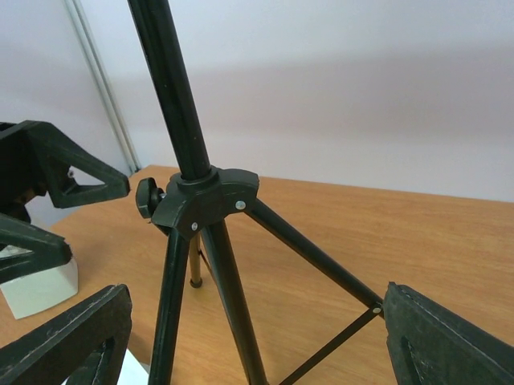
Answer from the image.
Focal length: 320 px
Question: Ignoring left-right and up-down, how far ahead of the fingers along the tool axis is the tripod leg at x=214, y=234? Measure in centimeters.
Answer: Still 9.2 centimeters.

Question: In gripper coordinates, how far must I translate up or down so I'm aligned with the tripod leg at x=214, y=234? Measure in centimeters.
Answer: Move 3.7 centimeters down.

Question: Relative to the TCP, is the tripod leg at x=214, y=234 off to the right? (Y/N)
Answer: N

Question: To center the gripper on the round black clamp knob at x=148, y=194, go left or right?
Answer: I'd say left.

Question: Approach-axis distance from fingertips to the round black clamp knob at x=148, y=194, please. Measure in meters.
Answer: Approximately 0.095 meters.

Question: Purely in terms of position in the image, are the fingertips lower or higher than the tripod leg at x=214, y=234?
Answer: In the image, the fingertips appear lower than the tripod leg at x=214, y=234.

